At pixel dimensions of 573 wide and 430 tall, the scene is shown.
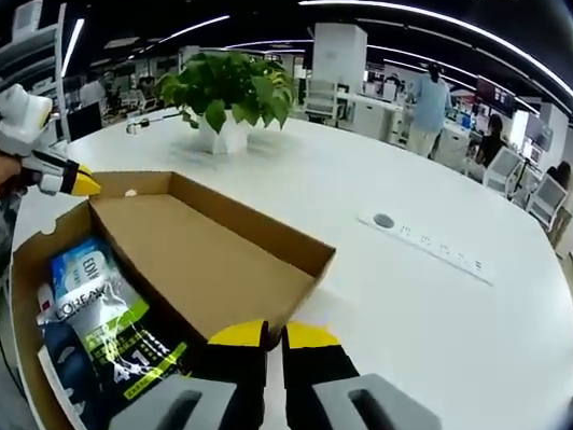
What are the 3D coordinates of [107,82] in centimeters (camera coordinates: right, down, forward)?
(-463.4, -359.2, 379.1)

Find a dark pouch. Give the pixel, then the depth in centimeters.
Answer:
[138,361], 11.3 centimeters

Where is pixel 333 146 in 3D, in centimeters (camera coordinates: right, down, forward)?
(15.5, -22.6, 71.2)

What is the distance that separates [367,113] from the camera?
8.802 feet

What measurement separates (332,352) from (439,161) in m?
2.963

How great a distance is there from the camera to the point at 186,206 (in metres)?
0.326

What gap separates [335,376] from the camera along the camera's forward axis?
0.200 ft

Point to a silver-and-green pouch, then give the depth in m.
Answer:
(106, 314), 0.138 m

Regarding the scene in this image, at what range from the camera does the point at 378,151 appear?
723mm

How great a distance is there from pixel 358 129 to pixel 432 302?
9.942 feet

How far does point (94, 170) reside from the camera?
517mm

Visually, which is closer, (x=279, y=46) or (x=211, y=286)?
(x=211, y=286)

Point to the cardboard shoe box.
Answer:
(37, 322)

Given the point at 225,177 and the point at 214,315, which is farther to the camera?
the point at 225,177

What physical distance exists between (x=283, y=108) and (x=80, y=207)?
49.0 centimetres

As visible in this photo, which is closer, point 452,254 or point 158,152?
point 452,254

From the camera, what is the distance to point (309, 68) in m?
5.093

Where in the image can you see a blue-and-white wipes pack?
(78, 269)

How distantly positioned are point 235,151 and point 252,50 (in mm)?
6670

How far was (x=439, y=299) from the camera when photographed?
0.247 m

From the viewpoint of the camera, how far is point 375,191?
1.570ft

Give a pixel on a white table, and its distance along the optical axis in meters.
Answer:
(434, 322), 0.217 meters
